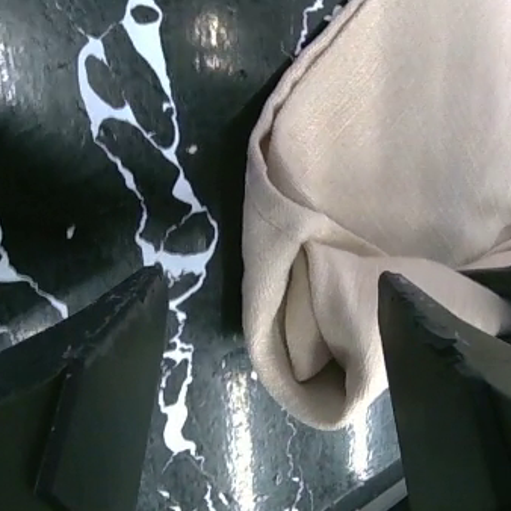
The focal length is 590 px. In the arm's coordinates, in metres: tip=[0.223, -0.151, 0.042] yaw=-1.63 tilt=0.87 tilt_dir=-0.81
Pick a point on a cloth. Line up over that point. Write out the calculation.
Cloth: at (464, 123)
Going straight down, the gripper lands at: (204, 248)
Offset right in the picture ≈ 0.123 m
Offset up in the picture ≈ 0.028 m
Picture right, in the arm's axes = (cos(yaw), sin(yaw)) = (cos(-1.63), sin(-1.63)) = (-0.059, -0.998)
Picture up, in the arm's axes = (-sin(yaw), cos(yaw)) = (0.998, -0.059)
Move = offset right * picture right + offset up * picture up = 0.123 * (-0.059, -0.998) + 0.028 * (0.998, -0.059) = (0.021, -0.124) m
Target = tip + move = (0.223, -0.151) + (0.021, -0.124) = (0.244, -0.275) m
Length of the move = sqrt(0.021^2 + (-0.124)^2) = 0.126 m
Already lined up (within 0.02 m)? 0.126 >= 0.02, so no
